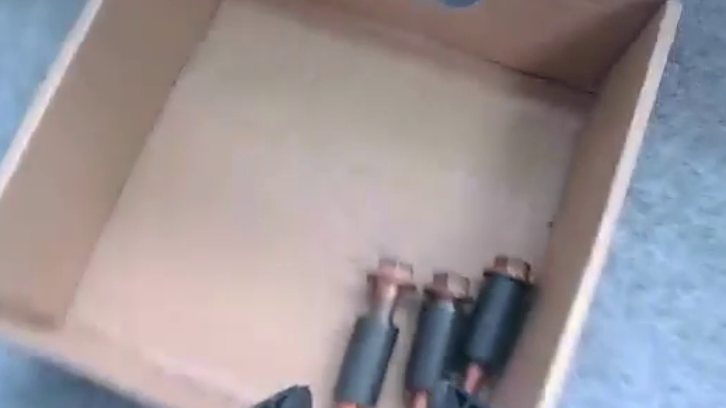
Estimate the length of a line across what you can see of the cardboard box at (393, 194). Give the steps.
Real span ≈ 18.2 cm
Edges: (47, 79), (602, 264)
Span in pixels = sqrt((602 - 47)^2 + (264 - 79)^2) = 585 px
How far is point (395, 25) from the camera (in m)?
0.277
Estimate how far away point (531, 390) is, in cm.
19.2
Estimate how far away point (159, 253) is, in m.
0.256
